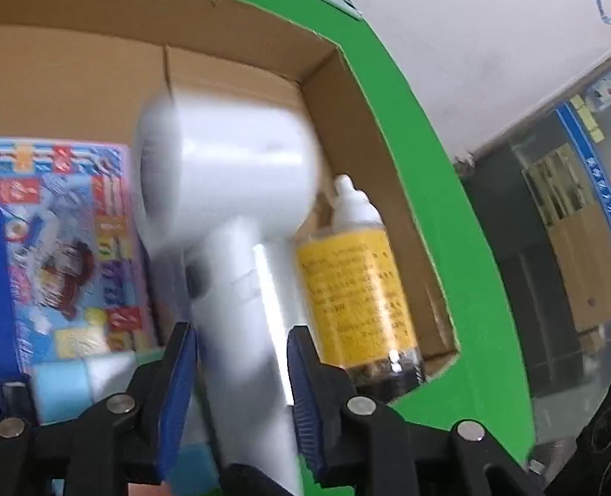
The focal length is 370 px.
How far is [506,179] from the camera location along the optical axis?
2.22 meters

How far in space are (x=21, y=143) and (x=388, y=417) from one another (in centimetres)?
20.8

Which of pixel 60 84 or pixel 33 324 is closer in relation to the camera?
pixel 33 324

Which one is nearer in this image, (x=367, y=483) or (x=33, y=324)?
(x=367, y=483)

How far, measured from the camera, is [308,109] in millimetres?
404

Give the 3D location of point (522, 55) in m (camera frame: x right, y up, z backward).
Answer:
(1.087, 0.879, -1.373)

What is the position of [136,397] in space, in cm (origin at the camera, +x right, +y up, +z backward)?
(-3.9, -3.6, -7.7)

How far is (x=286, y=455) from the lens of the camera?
114 mm

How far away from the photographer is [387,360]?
0.696ft

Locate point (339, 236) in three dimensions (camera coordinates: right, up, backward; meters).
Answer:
(0.021, 0.007, -0.227)

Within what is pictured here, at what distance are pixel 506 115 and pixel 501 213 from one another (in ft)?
2.16

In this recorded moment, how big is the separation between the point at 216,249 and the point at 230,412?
56mm

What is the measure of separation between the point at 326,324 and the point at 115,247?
5.04 inches

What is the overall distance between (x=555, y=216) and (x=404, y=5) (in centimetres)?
172.2

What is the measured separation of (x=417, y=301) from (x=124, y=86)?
306mm

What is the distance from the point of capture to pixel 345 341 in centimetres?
21.4

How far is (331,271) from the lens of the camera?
0.22m

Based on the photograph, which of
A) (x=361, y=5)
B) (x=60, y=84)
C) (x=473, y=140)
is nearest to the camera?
(x=60, y=84)

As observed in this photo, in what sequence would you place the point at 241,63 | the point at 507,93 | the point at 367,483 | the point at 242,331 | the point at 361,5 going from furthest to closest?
the point at 507,93 → the point at 361,5 → the point at 241,63 → the point at 242,331 → the point at 367,483

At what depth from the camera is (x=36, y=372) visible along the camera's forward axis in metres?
0.09

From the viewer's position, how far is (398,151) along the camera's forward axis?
54.8 cm

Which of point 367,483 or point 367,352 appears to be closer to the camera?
point 367,483

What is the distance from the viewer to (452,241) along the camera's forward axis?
1.803 feet
